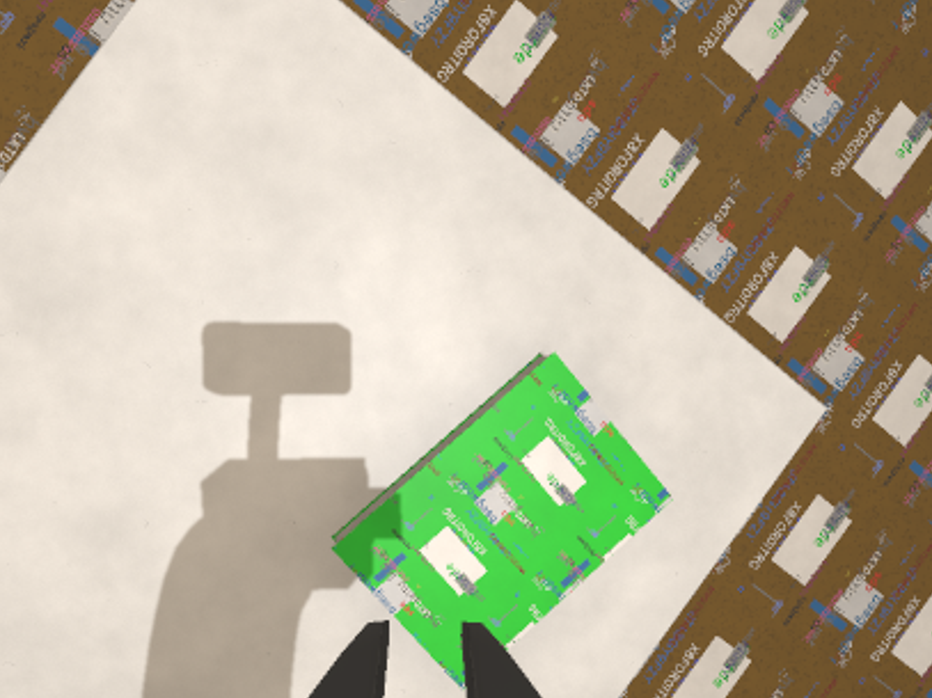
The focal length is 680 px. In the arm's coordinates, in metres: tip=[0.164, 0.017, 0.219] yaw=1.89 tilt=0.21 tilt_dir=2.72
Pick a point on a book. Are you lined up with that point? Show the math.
Book: at (502, 516)
Going straight down, the gripper lands at: (358, 456)
Gap right in the image: about 0.087 m
Gap up in the image: about -0.035 m
Image right, in the arm's axes = (cos(yaw), sin(yaw)) = (cos(1.89), sin(1.89)) = (-0.314, 0.949)
Image up, in the arm's axes = (-sin(yaw), cos(yaw)) = (-0.949, -0.314)
Move = gap right * image right + gap up * image up = 0.087 * (-0.314, 0.949) + (-0.035) * (-0.949, -0.314) = (0.006, 0.094) m
New position = tip + move = (0.164, 0.017) + (0.006, 0.094) = (0.170, 0.111) m
Distance to move = sqrt(0.006^2 + 0.094^2) = 0.094 m
Lined up (within 0.02 m)? 0.094 >= 0.02, so no
